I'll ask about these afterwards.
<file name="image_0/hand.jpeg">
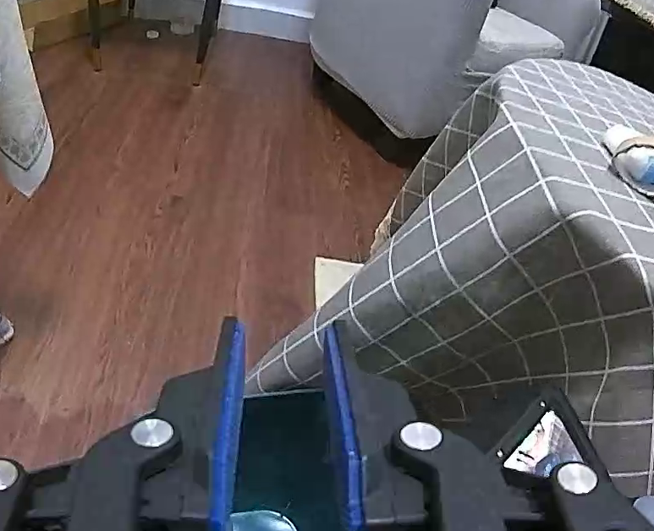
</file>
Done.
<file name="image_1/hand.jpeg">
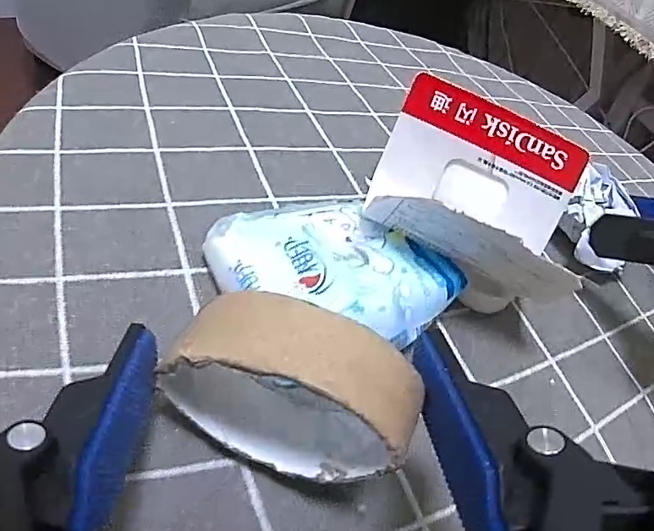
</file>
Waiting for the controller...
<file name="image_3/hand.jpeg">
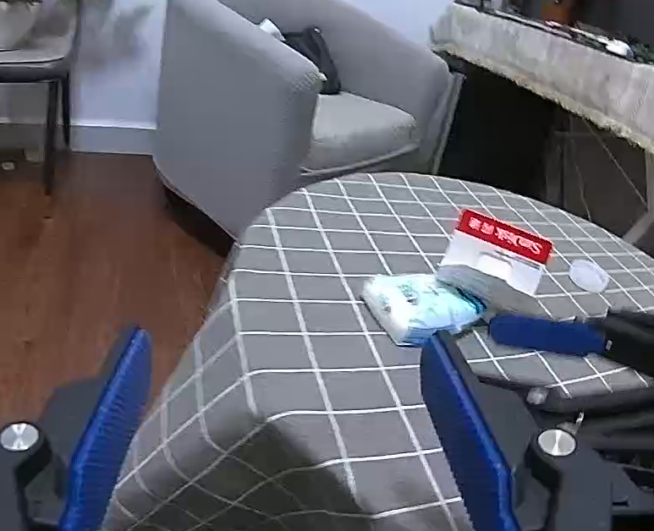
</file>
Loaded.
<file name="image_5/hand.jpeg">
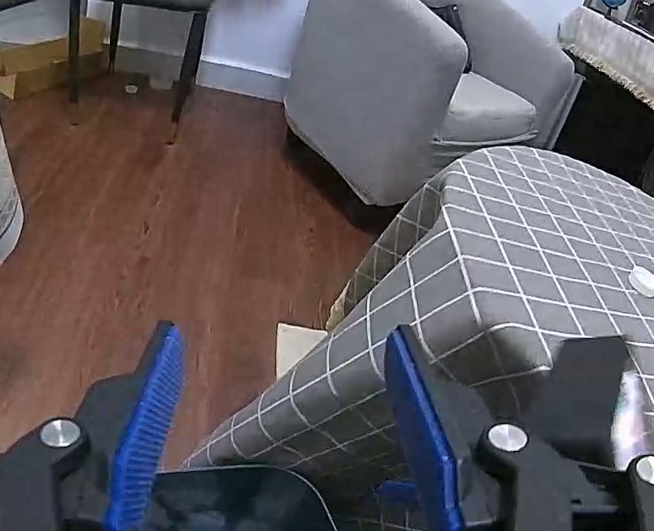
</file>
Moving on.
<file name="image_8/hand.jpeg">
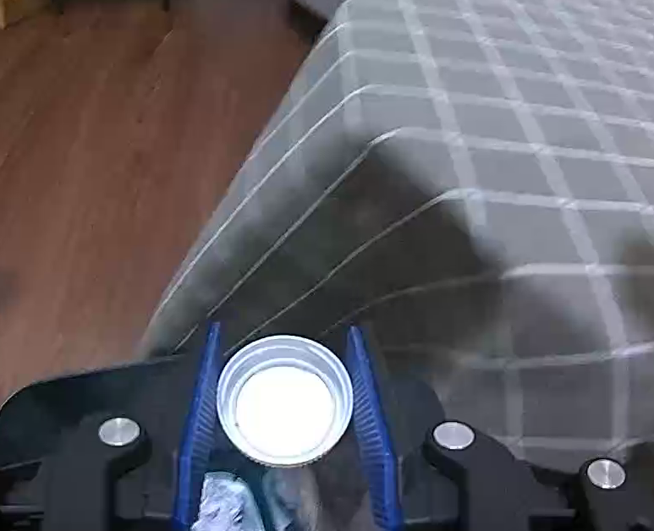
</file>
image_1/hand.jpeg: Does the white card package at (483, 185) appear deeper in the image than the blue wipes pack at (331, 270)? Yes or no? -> yes
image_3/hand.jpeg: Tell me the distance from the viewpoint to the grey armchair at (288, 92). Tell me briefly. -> 0.95 m or so.
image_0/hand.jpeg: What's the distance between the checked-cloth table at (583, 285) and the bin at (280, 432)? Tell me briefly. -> Around 0.30 m.
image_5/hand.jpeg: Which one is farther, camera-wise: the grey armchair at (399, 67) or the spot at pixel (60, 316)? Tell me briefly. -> The grey armchair at (399, 67), by depth.
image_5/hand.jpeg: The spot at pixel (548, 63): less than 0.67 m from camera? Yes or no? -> no
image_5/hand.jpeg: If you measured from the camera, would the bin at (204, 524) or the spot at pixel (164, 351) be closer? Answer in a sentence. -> The spot at pixel (164, 351) is in front.
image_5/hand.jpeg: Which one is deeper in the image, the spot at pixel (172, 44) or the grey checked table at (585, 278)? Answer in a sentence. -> That would be the spot at pixel (172, 44).
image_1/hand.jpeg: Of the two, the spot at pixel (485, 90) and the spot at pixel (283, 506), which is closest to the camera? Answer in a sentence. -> The spot at pixel (283, 506) is closer.
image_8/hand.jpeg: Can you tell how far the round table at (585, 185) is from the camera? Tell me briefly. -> Depth: 0.19 m.
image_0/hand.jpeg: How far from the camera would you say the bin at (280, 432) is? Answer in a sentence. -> The bin at (280, 432) sits about 0.47 m away.
